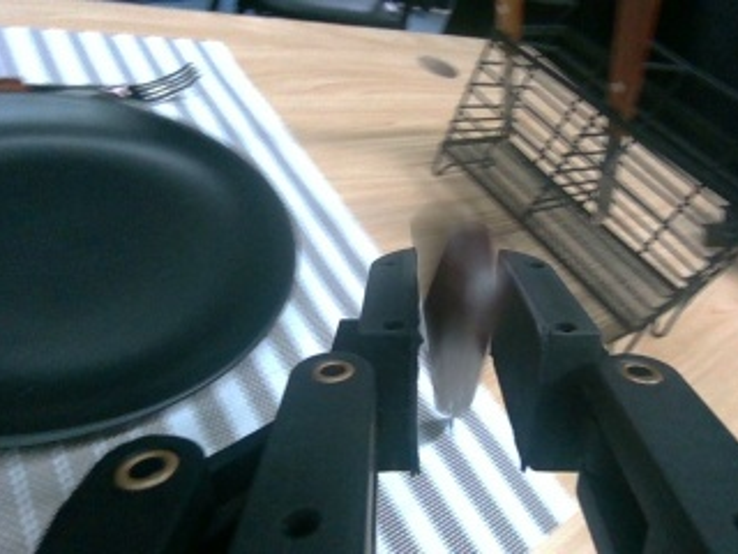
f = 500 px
In this photo, does the spot at (351, 123) lie less than 300 mm from the point the shot was taken from? Return a boolean. false
What's the front-to-back distance from the spot at (100, 425) to the mat located at (326, 245), relative to the camera? ~133 mm
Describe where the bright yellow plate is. The plate is black, at the left.
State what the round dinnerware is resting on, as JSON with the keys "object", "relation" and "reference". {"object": "plate", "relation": "on", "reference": "striped placemat"}
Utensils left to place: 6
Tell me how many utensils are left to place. There are 6 utensils left to place.
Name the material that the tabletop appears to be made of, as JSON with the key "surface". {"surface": "wood"}
Quick one: the spot at (550, 128) nearer the lens than the spot at (577, 375)? Return a boolean. false
